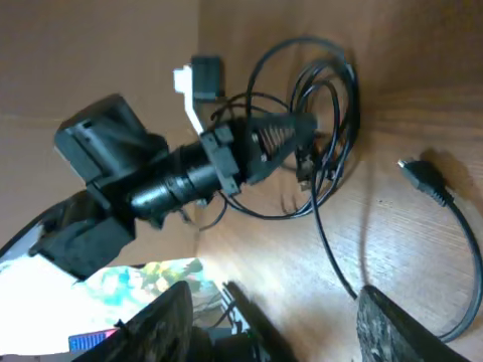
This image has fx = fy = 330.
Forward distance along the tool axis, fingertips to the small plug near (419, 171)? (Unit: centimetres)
16.7
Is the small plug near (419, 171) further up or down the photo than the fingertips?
up
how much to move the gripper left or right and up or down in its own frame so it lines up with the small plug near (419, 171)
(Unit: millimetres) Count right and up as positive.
112, -30
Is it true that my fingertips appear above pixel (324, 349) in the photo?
yes
